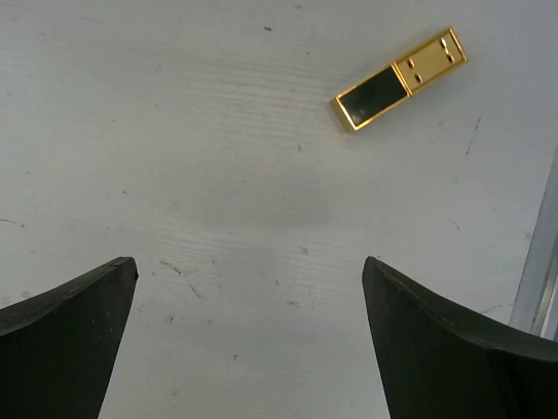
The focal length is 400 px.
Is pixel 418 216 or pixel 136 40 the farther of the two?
pixel 418 216

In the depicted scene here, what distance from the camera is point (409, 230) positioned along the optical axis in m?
0.26

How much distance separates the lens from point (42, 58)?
0.791 ft

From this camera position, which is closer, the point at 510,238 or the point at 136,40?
the point at 136,40

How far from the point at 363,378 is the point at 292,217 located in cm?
12.6

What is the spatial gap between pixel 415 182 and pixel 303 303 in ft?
0.35

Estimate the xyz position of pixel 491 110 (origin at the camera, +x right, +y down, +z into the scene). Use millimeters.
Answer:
(131, -61, 253)

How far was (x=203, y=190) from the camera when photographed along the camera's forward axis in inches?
10.08

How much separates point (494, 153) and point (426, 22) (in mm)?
91

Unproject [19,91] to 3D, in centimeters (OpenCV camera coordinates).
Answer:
(-16.1, -7.3, 24.4)

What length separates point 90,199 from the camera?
0.837ft

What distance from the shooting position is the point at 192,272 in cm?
26.4

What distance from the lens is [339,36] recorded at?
0.24m

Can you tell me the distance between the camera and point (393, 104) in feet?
0.75

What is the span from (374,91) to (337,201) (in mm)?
70

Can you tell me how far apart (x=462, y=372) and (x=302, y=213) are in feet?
0.62

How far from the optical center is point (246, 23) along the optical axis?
0.791 ft

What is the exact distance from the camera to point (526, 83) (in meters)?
0.25

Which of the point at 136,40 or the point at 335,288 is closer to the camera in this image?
the point at 136,40

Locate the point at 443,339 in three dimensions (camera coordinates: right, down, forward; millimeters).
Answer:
(34, 27, 84)

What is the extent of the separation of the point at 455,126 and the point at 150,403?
0.28m
